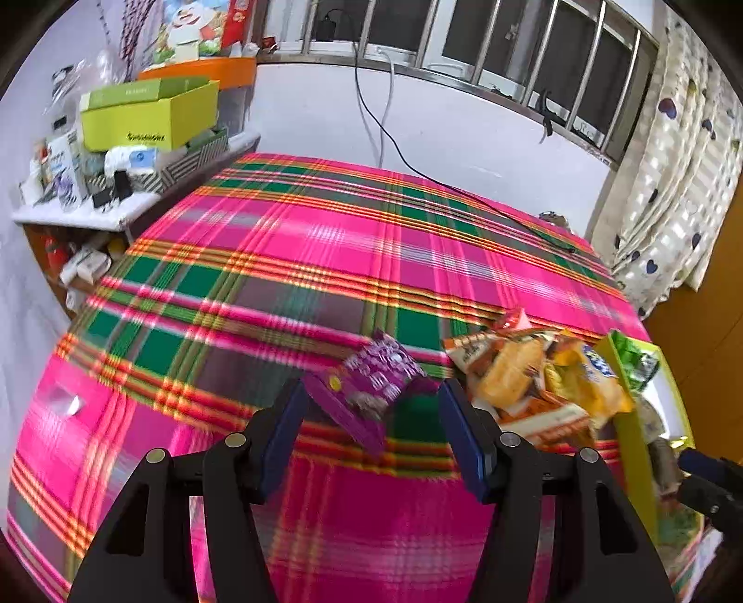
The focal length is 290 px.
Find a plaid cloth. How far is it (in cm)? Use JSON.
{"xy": [274, 271], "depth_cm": 24.4}
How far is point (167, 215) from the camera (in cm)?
27.7
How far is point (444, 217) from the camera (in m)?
0.39
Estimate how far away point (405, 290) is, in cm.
25.8
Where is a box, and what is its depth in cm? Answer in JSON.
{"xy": [166, 124], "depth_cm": 27.7}
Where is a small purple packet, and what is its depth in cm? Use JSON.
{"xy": [357, 392], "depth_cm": 15.2}
